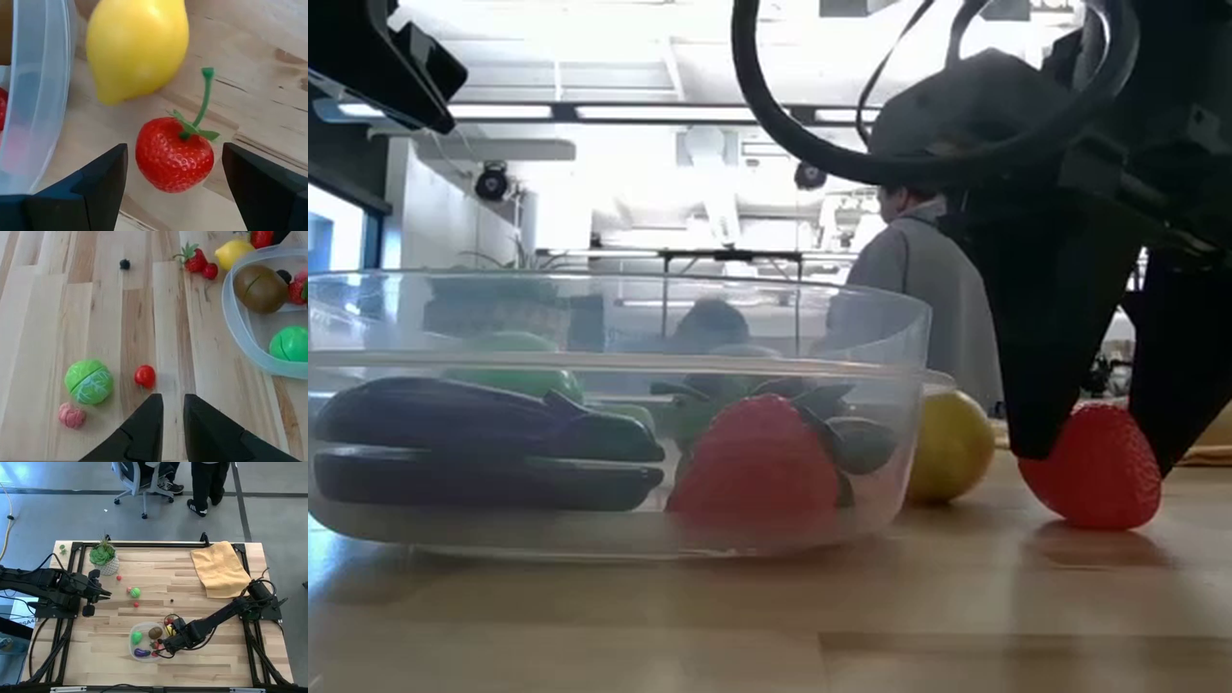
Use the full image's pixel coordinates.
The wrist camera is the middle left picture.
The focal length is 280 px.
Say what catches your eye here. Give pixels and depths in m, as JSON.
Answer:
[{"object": "green ball", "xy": [294, 344], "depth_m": 0.293}, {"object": "brown kiwi", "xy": [259, 287], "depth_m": 0.336}]

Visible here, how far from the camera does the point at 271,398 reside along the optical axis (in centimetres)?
30.1

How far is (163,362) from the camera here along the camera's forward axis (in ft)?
1.087

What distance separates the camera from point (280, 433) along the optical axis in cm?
28.3

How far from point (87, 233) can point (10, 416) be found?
0.987 ft

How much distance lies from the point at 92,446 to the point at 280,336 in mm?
236

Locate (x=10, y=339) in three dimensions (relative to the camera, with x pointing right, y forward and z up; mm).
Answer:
(-188, 361, 9)

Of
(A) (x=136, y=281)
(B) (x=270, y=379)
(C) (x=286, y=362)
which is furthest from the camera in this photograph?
(A) (x=136, y=281)

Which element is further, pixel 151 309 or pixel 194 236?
pixel 194 236

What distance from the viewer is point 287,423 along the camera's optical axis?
287 millimetres

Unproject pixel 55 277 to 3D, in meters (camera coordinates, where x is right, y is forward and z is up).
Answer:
(-0.145, 0.409, 0.100)

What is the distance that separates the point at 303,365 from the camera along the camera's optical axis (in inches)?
11.34

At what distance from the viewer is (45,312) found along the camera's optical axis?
14.92 inches

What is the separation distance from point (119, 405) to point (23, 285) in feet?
0.779

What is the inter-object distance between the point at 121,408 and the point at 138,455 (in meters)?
0.255

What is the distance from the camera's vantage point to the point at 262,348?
331 millimetres

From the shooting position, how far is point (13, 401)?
1.050ft

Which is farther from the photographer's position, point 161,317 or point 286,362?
point 161,317
